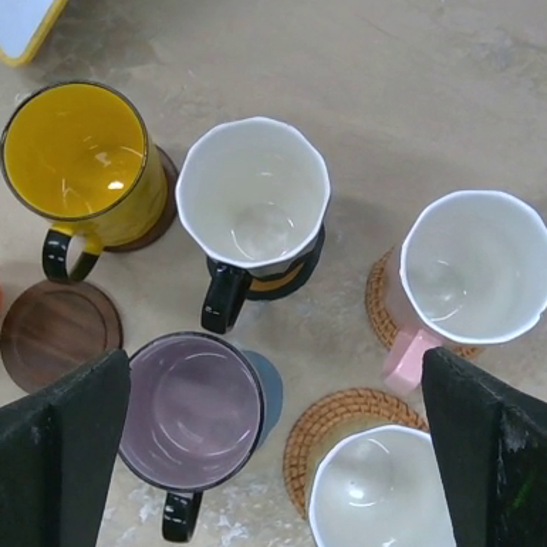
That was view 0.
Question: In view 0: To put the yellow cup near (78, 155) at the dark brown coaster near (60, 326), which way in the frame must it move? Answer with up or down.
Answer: down

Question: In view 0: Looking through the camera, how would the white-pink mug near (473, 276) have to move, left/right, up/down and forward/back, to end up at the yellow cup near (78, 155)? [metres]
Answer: left 0.276 meters, up 0.089 meters and forward 0.032 meters

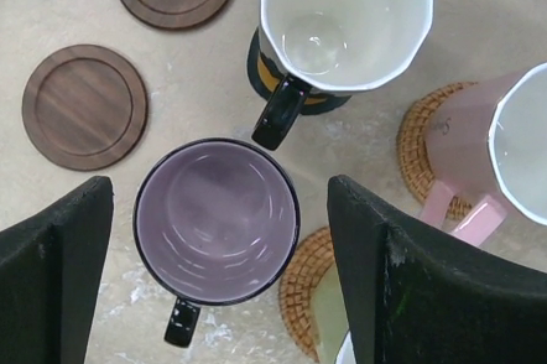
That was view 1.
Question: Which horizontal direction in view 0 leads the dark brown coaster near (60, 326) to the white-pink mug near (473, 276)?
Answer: right

